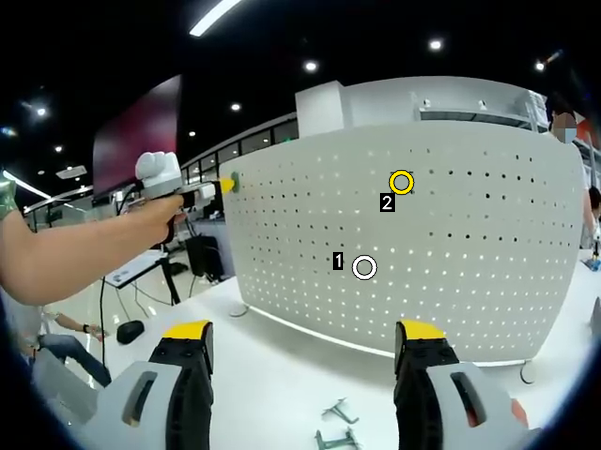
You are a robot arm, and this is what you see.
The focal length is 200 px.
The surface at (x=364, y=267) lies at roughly 27.7 cm from the camera.
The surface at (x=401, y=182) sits 22.0 cm from the camera.
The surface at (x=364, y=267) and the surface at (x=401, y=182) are 13.2 cm apart.
